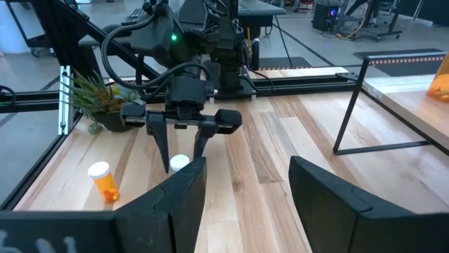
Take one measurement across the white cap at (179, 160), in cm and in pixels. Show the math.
Real span ≈ 2.5 cm
Opposite edges: (171, 167), (186, 156)
Apparent span = √((186 − 171)² + (167 − 156)²) = 19 px
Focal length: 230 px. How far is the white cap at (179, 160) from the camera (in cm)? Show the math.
Distance from the camera = focal length × real span ÷ apparent span = 230 × 2.5 ÷ 19 = 30.3 cm
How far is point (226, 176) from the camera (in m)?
0.376
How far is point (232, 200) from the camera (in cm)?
33.7
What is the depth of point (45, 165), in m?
0.394
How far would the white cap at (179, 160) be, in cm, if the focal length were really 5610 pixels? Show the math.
Distance from the camera = focal length × real span ÷ apparent span = 5610 × 2.5 ÷ 19 = 738.2 cm
